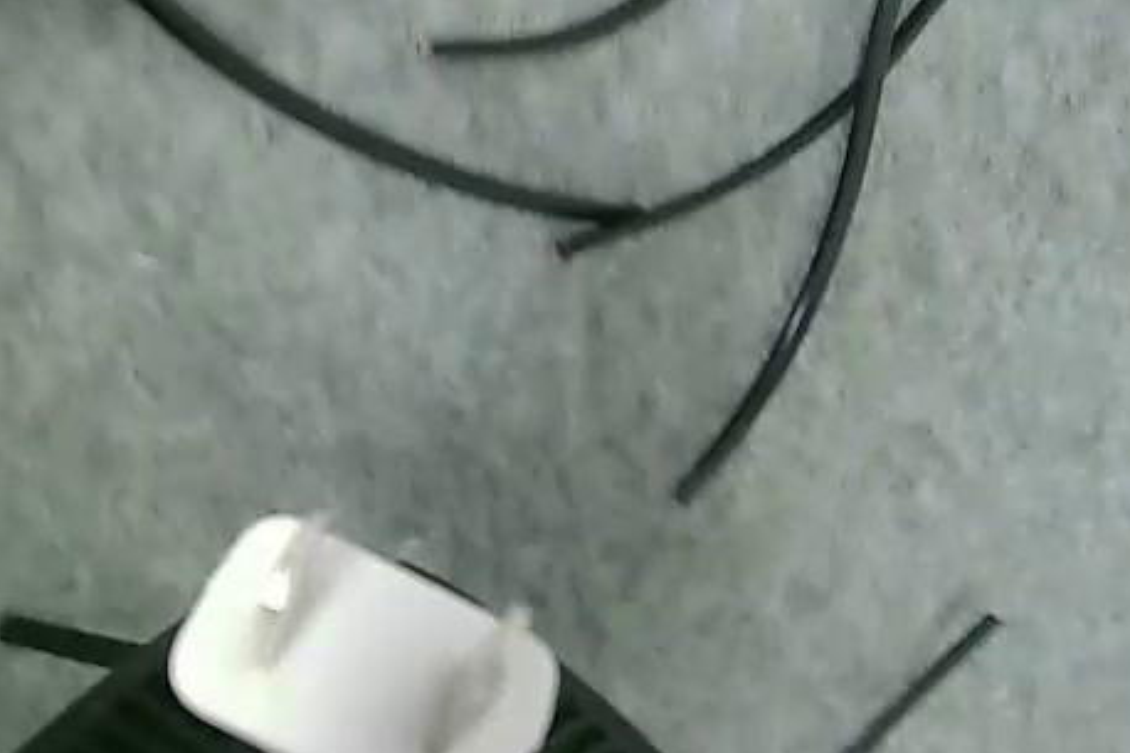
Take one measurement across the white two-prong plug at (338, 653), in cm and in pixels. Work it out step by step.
Actual span ≈ 3.2 cm
Edges: (206, 589), (537, 750)
Span in the image = √((537 - 206)² + (750 - 589)²) = 368 px
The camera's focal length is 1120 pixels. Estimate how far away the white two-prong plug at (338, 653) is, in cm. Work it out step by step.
Distance = focal length · actual span / span in the image = 1120 · 3.2 / 368 = 9.7 cm
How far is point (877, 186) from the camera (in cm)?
27.8
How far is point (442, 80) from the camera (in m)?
0.222
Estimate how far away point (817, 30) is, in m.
0.258
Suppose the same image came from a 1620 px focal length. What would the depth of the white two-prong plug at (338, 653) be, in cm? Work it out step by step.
Distance = focal length · actual span / span in the image = 1620 · 3.2 / 368 = 14.1 cm
